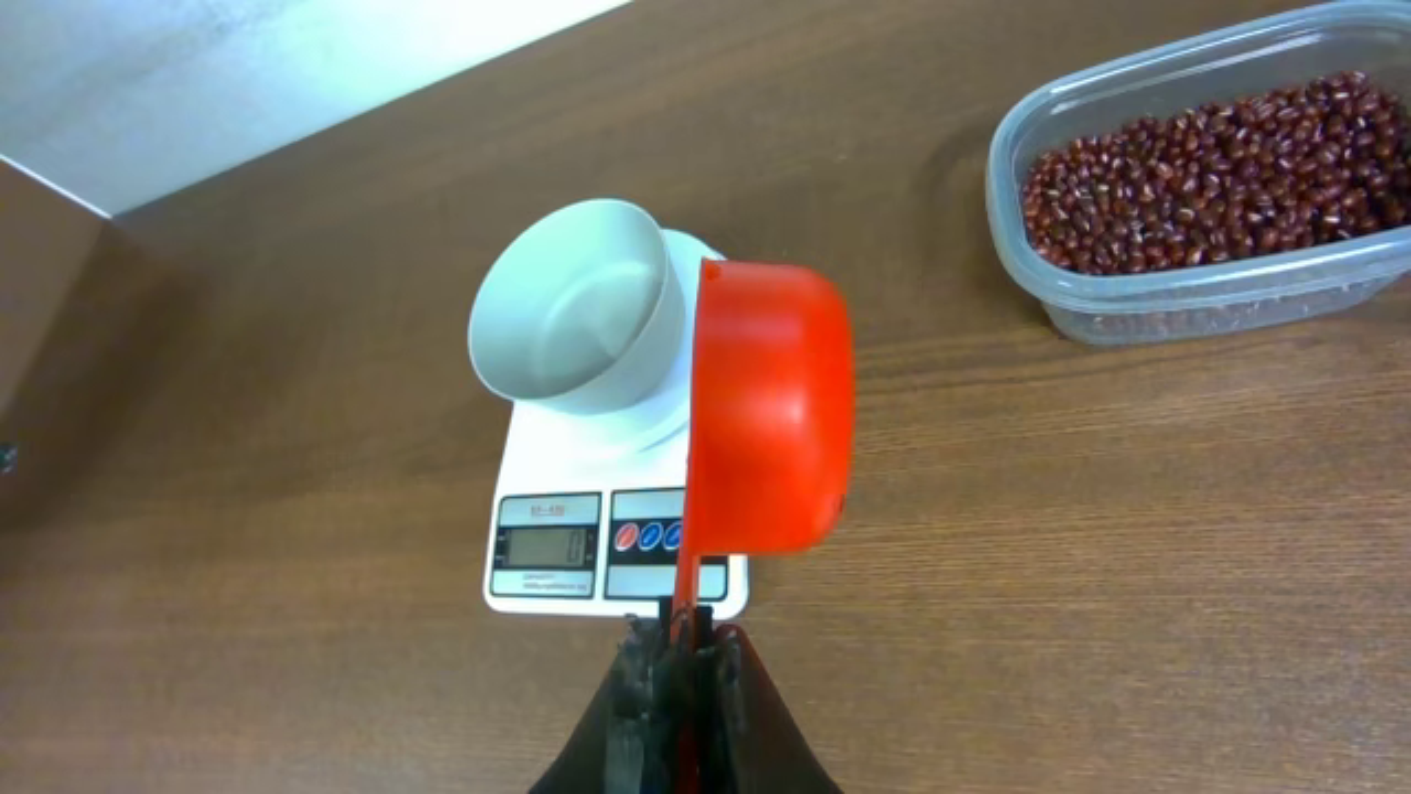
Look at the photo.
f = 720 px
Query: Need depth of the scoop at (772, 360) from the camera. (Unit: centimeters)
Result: 10.7 centimeters
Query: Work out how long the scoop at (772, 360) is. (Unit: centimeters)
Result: 4.6 centimeters
